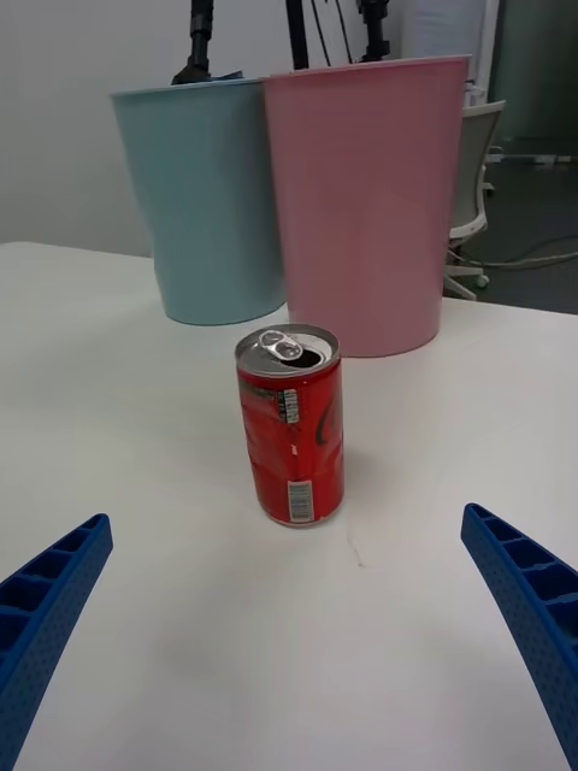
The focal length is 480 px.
Query: Give a pixel on a can, and its distance along the optical axis in mm. Answer "absent" if you can't see it.
Result: (290, 424), 227 mm
